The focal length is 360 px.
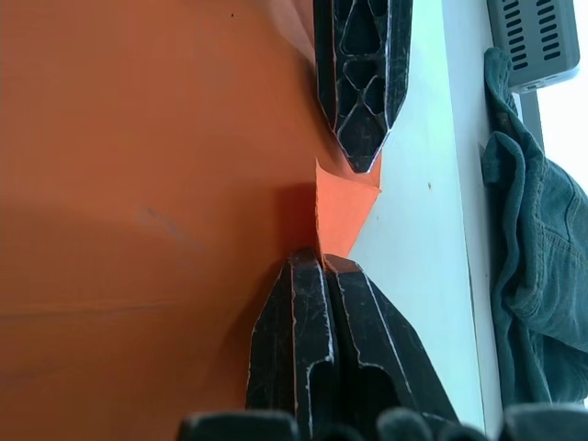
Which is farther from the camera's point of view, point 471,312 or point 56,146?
point 471,312

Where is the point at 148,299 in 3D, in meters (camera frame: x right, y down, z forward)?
(-0.030, 0.017, 0.073)

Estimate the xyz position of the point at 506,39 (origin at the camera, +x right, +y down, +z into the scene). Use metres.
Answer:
(0.271, -0.227, 0.451)

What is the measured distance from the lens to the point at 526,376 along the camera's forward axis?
0.272m

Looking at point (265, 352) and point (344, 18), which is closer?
point (265, 352)

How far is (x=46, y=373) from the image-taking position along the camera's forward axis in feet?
0.197

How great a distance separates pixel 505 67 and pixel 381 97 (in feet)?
1.411

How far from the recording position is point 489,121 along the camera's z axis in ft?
1.181

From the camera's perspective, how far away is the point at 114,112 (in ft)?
0.240

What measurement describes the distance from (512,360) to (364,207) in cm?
23.2

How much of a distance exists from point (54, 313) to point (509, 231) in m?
0.285

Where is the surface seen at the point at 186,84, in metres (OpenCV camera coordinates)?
(-0.027, -0.032, 0.087)

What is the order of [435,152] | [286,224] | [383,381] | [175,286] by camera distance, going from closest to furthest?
[383,381] < [175,286] < [286,224] < [435,152]

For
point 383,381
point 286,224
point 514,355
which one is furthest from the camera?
point 514,355

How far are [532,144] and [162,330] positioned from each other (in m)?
0.321

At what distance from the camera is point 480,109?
13.28 inches

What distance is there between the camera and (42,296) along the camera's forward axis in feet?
0.199

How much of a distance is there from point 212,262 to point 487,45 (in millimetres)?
476

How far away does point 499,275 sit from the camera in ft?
0.922

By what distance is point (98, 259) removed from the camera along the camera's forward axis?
0.221 ft

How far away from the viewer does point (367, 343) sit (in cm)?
6.0

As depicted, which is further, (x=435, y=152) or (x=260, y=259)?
(x=435, y=152)

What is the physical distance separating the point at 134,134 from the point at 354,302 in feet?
0.188
